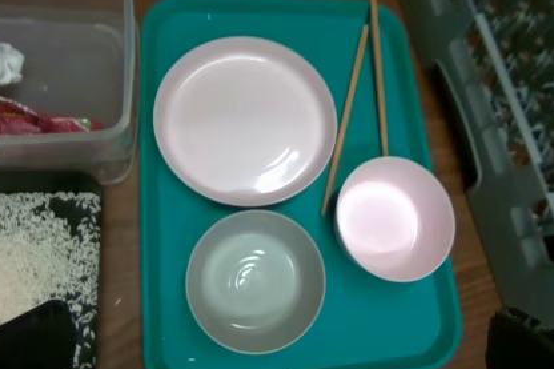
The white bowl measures 12.1 cm across.
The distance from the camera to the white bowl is 41.2 cm.
